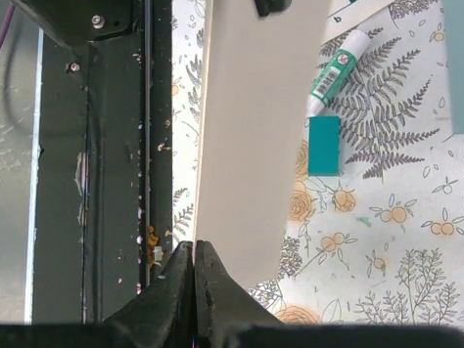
How distant is the glue stick from the gripper fingertips? A rough figure will do. Tell me briefly. The gap is 26 centimetres.
